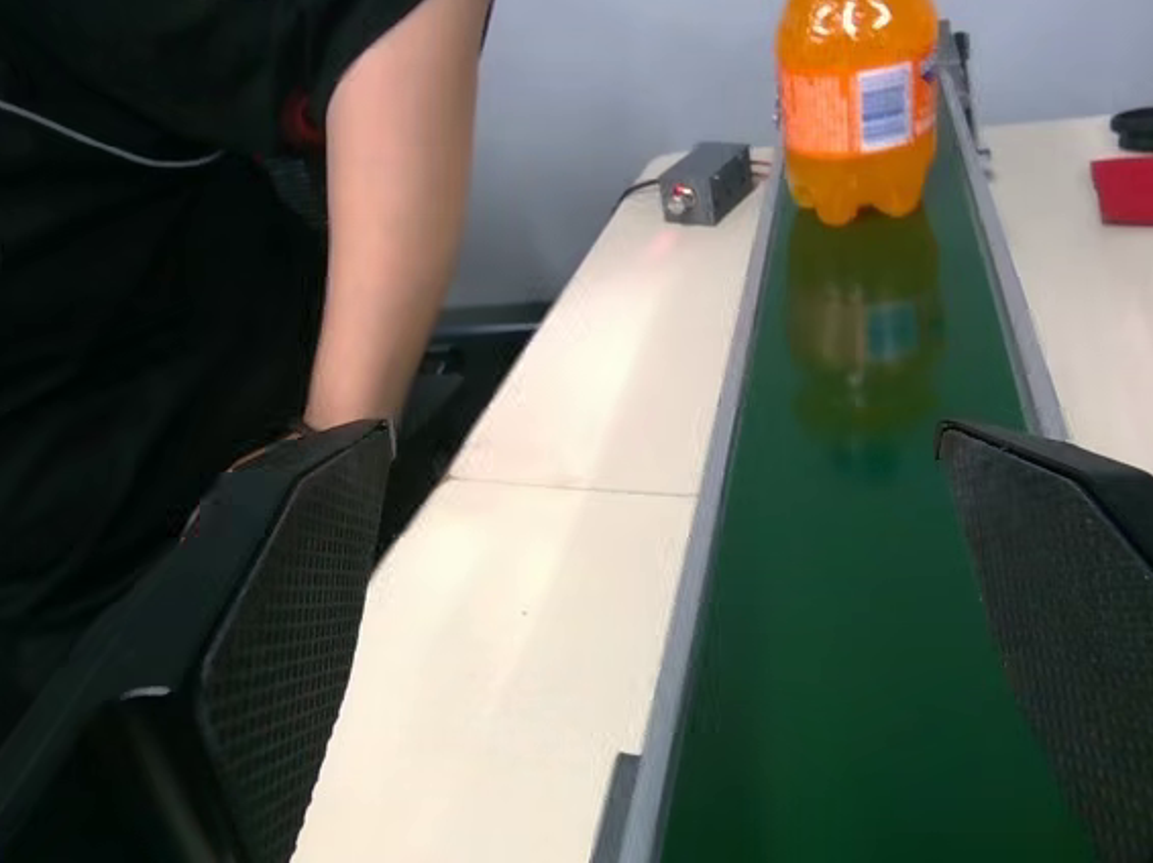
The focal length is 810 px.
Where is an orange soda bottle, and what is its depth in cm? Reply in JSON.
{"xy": [860, 27], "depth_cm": 33.7}
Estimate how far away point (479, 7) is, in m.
0.442
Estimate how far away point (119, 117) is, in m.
0.454
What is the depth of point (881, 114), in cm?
34.4
